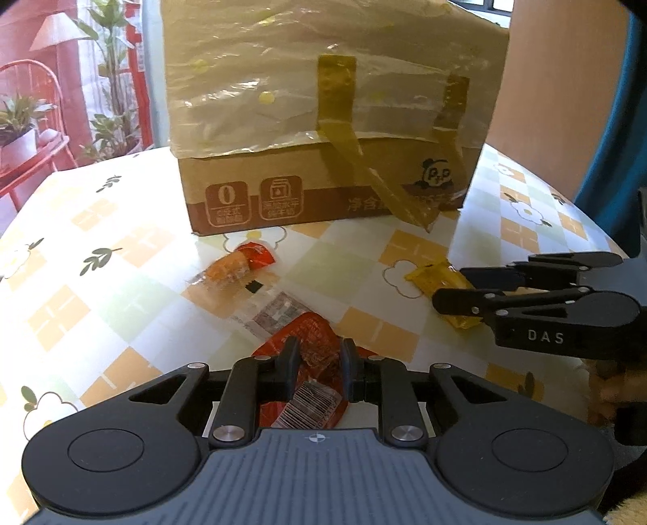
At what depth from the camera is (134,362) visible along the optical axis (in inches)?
6.40

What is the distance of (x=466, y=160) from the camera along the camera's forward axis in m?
0.267

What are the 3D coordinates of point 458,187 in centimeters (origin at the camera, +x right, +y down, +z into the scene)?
(14.7, -9.2, 29.0)

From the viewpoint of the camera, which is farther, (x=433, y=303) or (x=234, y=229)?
(x=234, y=229)

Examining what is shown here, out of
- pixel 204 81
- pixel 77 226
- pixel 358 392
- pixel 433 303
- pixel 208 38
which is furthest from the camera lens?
pixel 77 226

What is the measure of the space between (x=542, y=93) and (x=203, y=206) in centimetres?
66.6

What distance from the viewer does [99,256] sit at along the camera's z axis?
22.7 centimetres

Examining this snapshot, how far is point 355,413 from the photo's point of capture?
148 mm

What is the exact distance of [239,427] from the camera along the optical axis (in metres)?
0.063

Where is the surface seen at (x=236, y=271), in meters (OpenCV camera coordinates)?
(-0.060, -0.002, 0.211)

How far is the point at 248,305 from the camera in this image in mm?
202

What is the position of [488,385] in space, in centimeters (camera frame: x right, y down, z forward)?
(5.0, 3.4, 7.7)

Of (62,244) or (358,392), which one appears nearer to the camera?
(358,392)

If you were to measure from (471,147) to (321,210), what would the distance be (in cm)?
16.6

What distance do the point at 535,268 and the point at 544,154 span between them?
48.4cm

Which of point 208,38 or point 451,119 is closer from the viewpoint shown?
point 208,38

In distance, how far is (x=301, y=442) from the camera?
0.058m

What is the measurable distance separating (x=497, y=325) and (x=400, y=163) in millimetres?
167

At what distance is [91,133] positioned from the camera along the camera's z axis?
2.618 feet

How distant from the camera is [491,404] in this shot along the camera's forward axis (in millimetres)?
65

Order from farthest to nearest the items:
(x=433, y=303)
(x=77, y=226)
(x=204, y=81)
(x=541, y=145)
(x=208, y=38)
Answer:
(x=541, y=145)
(x=77, y=226)
(x=433, y=303)
(x=204, y=81)
(x=208, y=38)

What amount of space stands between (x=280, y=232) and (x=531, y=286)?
0.708ft

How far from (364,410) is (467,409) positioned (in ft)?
0.311
